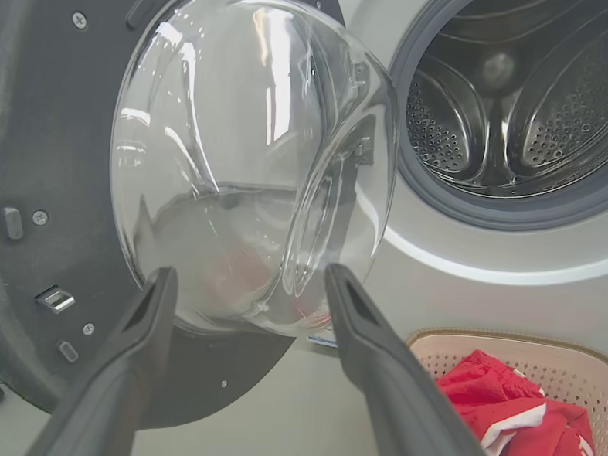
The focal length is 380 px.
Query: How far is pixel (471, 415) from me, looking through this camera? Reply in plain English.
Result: It's roughly 17.8 in from the lens.
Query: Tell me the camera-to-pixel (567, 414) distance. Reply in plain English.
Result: Maybe 19.3 in.
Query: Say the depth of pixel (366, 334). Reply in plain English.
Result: 3.1 in or so.
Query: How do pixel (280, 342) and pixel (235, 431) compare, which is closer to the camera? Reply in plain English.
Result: It looks like pixel (280, 342) is nearer.
